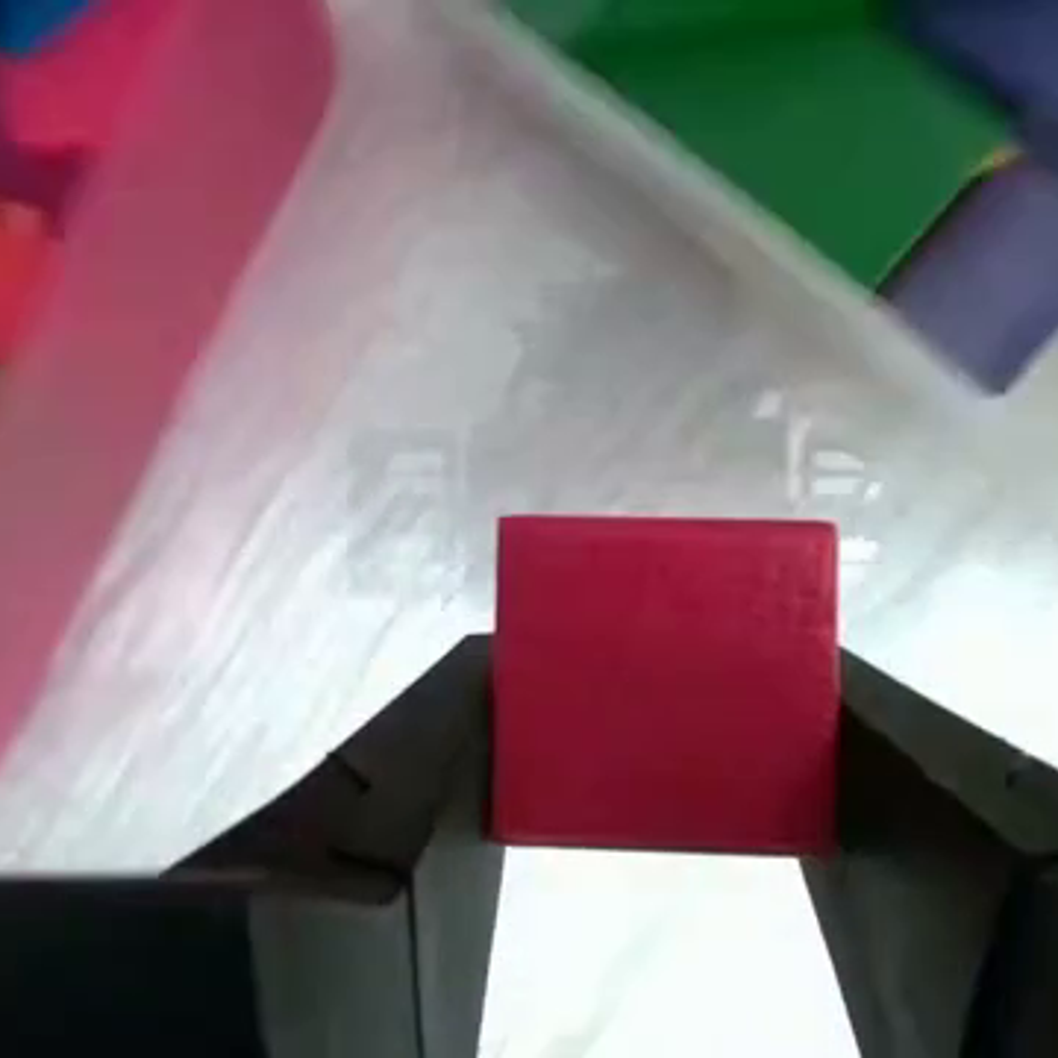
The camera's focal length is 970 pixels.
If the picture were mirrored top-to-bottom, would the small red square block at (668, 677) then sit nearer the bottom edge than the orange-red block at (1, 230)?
no
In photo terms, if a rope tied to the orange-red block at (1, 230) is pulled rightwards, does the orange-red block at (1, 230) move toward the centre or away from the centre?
toward the centre
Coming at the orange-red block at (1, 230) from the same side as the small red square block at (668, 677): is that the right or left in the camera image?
right
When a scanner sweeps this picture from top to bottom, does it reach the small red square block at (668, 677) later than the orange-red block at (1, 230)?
yes
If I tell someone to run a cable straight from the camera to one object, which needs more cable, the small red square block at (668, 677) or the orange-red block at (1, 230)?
the orange-red block
